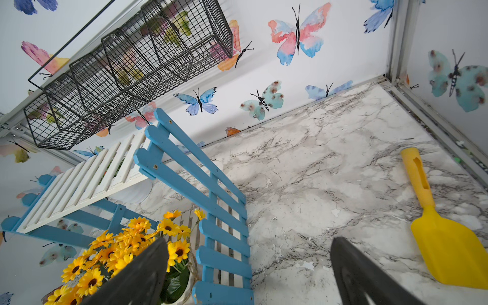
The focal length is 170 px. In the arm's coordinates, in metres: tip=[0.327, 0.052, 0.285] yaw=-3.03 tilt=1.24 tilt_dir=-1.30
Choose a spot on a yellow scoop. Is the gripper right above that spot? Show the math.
Yellow scoop: pixel (443, 238)
Where the gripper would land: (318, 296)
Gap right in the picture ≈ 0.193 m
Gap up in the picture ≈ 0.057 m
Picture right, in the arm's axes = (cos(yaw), sin(yaw)) = (cos(-3.03), sin(-3.03)) = (-0.994, -0.111)
Picture up, in the arm's axes = (-sin(yaw), cos(yaw)) = (0.111, -0.994)
Move = gap right · picture right + gap up · picture up = 0.193 · (-0.994, -0.111) + 0.057 · (0.111, -0.994) = (-0.186, -0.078) m
Goal = tip + move = (0.327, 0.052) + (-0.186, -0.078) = (0.141, -0.026) m
Length of the move = √((-0.186)² + (-0.078)²) = 0.202 m
Lined up (within 0.02 m)? 0.202 ≥ 0.02, so no
